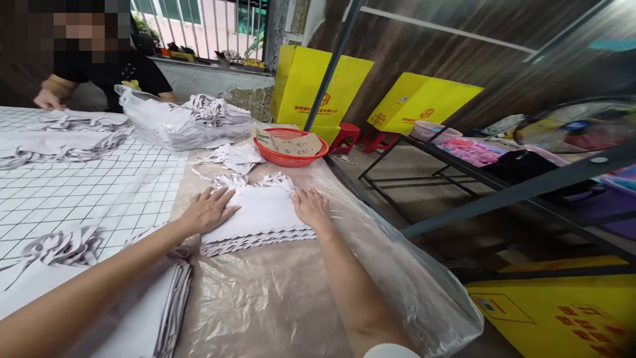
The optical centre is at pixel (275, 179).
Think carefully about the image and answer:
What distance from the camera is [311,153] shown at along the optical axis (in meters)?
0.687

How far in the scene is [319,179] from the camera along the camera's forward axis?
0.601m

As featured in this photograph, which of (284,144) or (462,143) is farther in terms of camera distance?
(462,143)

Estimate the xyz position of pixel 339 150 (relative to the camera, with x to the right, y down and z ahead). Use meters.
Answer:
(0.863, -0.520, 2.117)

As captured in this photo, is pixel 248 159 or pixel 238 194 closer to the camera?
pixel 238 194

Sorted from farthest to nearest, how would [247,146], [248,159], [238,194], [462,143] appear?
1. [462,143]
2. [247,146]
3. [248,159]
4. [238,194]

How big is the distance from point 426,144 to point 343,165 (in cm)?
89.9

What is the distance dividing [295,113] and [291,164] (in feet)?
3.438

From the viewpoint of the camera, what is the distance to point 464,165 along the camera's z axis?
965 millimetres

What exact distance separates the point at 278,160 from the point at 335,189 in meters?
0.258

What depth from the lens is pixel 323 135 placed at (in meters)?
1.729

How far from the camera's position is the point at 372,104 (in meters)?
1.989

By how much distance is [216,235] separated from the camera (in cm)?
33.0

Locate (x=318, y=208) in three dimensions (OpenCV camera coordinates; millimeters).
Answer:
(103, 91, 378)

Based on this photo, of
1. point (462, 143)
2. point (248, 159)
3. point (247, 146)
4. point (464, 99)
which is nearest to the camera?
point (248, 159)

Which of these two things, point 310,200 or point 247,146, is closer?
point 310,200

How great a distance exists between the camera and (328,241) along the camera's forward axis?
32.5 centimetres

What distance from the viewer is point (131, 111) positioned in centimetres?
57.8

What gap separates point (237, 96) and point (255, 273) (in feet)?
6.483

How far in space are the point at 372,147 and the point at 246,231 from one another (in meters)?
2.754

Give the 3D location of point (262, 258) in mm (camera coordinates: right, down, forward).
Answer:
(-27, 237, 357)

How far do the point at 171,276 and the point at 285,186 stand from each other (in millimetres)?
334

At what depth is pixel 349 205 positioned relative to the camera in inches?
20.31
